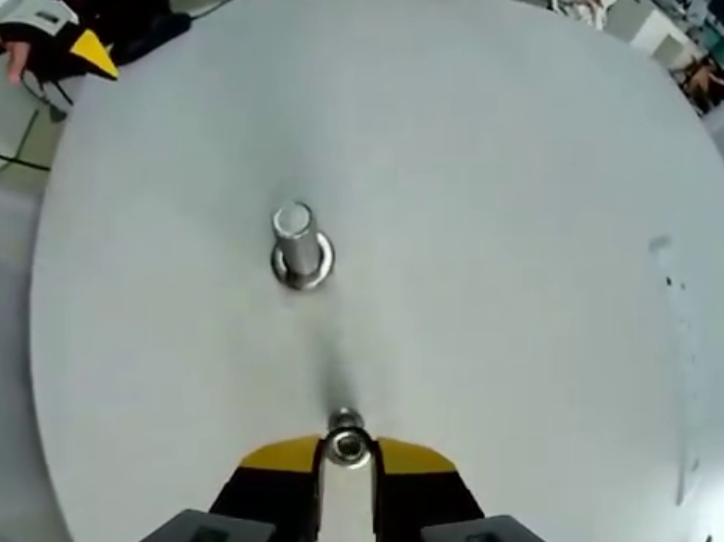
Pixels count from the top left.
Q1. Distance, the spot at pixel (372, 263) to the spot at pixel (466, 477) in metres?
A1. I'd say 0.147m.

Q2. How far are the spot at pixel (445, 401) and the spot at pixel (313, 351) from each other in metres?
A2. 0.083m

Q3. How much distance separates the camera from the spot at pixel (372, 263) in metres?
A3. 0.202m from the camera.

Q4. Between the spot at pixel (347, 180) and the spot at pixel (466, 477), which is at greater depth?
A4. the spot at pixel (347, 180)

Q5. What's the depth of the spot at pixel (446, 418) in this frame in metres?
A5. The spot at pixel (446, 418) sits about 0.177m away.

